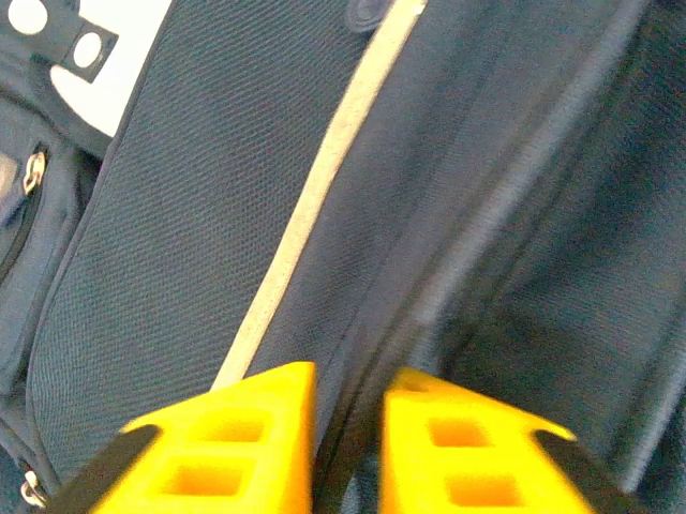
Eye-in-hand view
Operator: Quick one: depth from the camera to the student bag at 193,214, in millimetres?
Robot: Approximately 148 millimetres
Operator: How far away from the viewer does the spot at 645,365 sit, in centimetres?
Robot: Approximately 9.4 centimetres
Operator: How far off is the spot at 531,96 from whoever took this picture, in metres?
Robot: Approximately 0.079 metres
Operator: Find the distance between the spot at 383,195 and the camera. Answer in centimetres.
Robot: Approximately 11.6 centimetres
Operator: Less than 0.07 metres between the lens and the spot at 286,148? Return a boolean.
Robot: False
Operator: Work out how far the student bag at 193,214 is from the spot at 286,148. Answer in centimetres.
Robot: Approximately 4.1 centimetres
